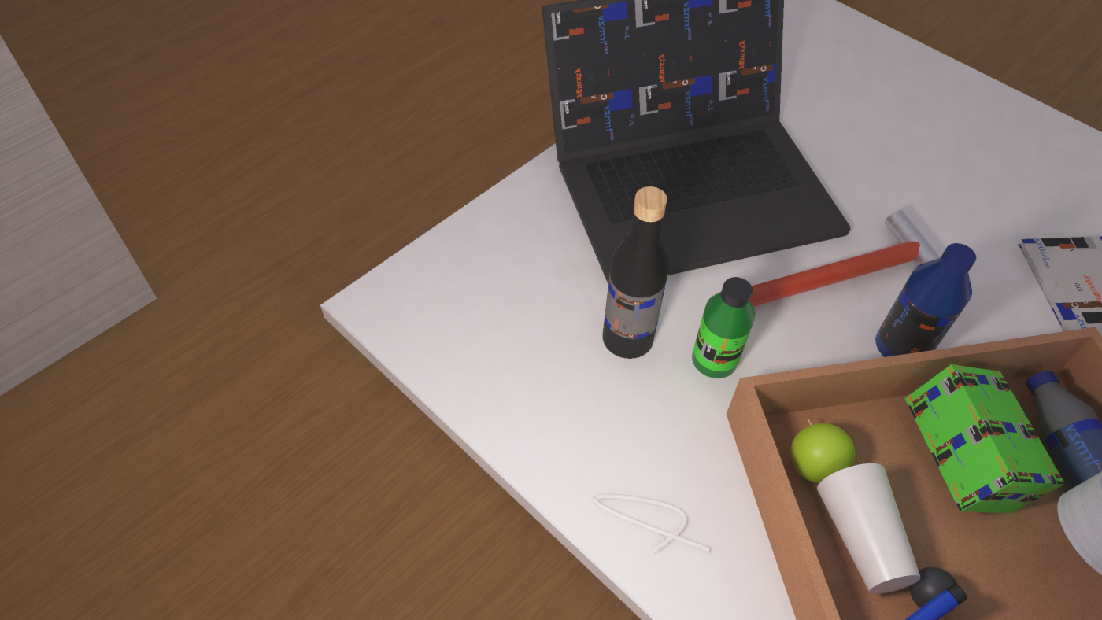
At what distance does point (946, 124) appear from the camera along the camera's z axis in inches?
47.44

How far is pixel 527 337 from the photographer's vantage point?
0.971 meters

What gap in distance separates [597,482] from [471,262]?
327 millimetres

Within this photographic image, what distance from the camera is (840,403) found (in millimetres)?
918

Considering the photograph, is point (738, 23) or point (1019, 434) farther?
point (738, 23)

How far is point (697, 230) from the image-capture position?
1.058 m

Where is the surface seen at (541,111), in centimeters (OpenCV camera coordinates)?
(-2.7, -54.5, 229.4)

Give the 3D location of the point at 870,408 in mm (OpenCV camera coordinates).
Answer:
(352, 109, 919)

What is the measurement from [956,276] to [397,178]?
5.052 ft

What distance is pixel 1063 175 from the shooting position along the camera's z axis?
3.767 ft

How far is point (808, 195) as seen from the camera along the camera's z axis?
1099 millimetres

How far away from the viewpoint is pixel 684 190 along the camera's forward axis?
3.609 ft

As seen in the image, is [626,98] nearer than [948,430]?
No

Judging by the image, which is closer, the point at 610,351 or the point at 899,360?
the point at 899,360

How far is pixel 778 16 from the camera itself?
1115mm

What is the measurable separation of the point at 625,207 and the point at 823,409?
0.354 m

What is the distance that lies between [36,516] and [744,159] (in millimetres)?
1441
